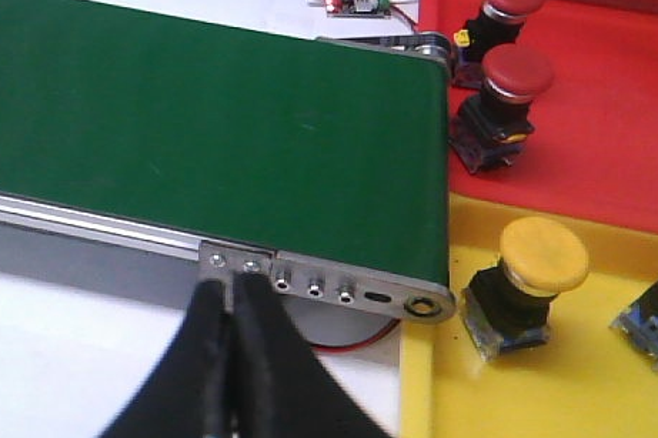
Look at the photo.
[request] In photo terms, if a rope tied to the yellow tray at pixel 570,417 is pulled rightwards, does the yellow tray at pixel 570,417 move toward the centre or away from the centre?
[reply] Away from the centre.
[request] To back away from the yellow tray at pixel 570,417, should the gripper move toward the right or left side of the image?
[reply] Left.
